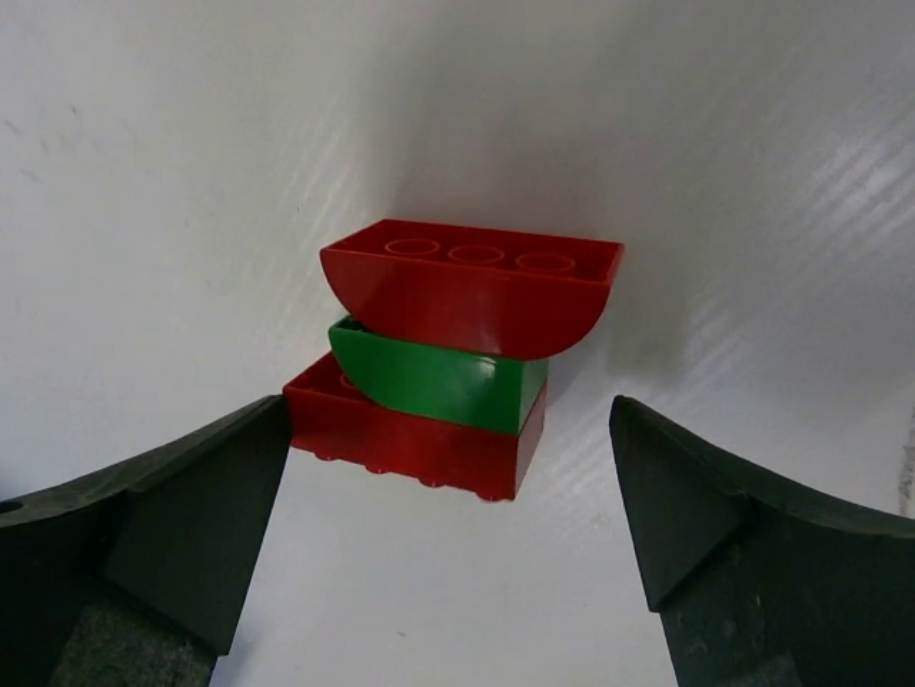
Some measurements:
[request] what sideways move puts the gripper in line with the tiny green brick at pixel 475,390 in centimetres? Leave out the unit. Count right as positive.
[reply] 0.7
